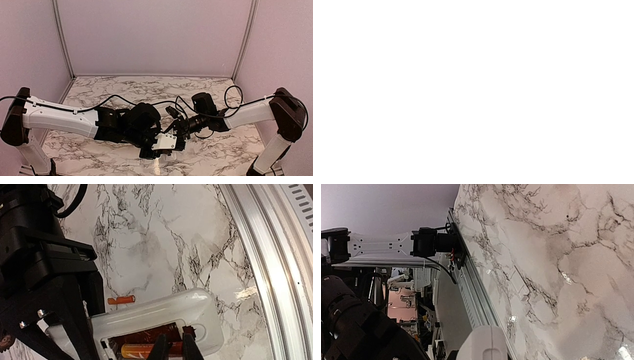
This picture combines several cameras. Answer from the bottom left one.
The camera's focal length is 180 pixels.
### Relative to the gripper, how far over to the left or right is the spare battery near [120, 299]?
Should be 7.7 cm to the left.

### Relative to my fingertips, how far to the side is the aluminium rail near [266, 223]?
Maybe 12.1 cm to the right.

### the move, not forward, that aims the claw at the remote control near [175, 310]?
Jog 0.0 cm to the right and 1.0 cm up.

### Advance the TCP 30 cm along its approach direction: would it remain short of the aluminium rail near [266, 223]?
no

